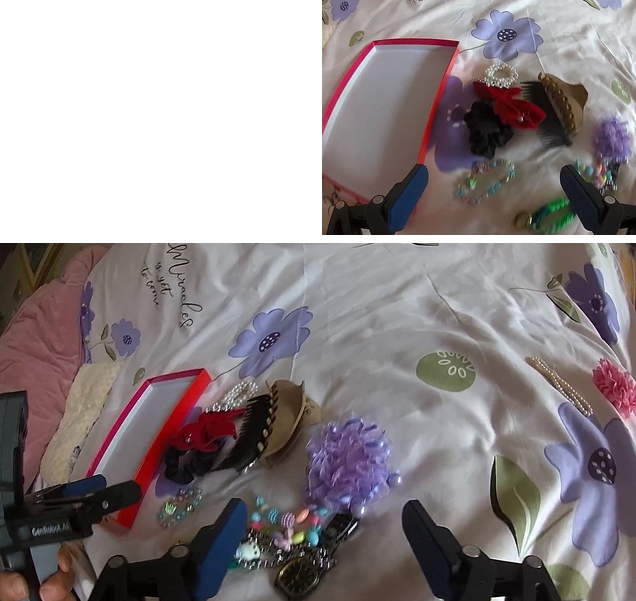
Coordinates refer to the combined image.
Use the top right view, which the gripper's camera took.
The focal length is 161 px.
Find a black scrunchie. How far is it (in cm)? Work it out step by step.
Position in the image: (486, 131)
Edge pixels: (467, 112), (498, 147)
Apparent size = √((498 − 467)² + (147 − 112)²) = 47 px
Actual size ≈ 6.1 cm
Distance from the camera = focal length × actual size ÷ apparent size = 161 × 6.1 ÷ 47 = 20.9 cm
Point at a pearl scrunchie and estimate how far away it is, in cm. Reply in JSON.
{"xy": [501, 75], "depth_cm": 27.6}
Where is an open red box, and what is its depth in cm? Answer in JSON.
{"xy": [380, 105], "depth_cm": 21.2}
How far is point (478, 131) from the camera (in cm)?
18.6
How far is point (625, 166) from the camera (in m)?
0.195
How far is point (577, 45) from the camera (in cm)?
33.2
